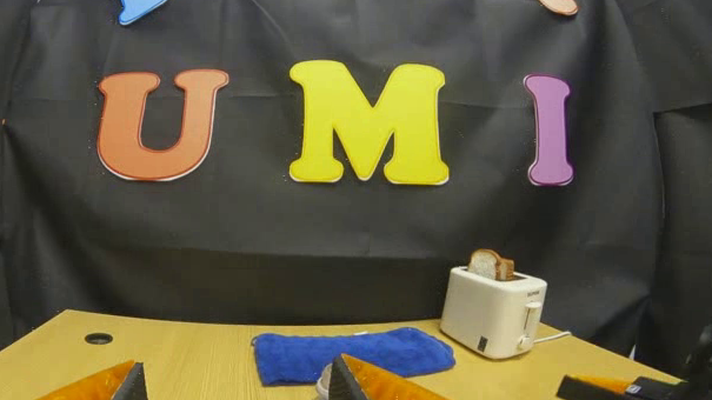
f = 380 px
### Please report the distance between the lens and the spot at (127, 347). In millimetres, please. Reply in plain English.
From where the picture was taken, the spot at (127, 347) is about 470mm away.

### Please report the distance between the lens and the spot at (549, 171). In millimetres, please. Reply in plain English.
From where the picture was taken, the spot at (549, 171) is about 761mm away.

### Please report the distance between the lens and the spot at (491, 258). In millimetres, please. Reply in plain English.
From where the picture was taken, the spot at (491, 258) is about 668mm away.

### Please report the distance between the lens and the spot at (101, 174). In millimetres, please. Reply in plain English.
From where the picture was taken, the spot at (101, 174) is about 617mm away.

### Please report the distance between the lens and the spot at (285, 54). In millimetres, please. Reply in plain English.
From where the picture was taken, the spot at (285, 54) is about 712mm away.

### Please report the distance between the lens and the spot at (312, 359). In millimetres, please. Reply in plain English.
From where the picture was taken, the spot at (312, 359) is about 523mm away.

